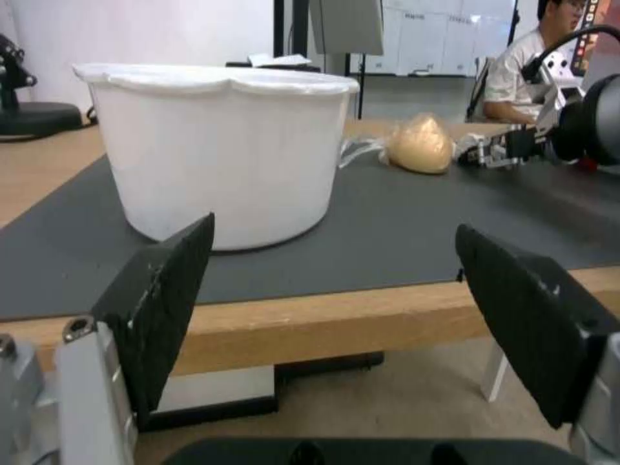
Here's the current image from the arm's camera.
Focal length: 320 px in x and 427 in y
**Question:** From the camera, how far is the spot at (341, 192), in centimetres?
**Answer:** 36.1 cm

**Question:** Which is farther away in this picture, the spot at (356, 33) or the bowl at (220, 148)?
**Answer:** the spot at (356, 33)

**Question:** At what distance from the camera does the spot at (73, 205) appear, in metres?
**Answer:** 0.288 m

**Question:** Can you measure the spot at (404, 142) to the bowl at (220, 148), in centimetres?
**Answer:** 29.5 cm

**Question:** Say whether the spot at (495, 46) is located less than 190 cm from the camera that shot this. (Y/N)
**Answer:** N

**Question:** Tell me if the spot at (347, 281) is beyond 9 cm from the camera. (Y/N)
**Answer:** Y

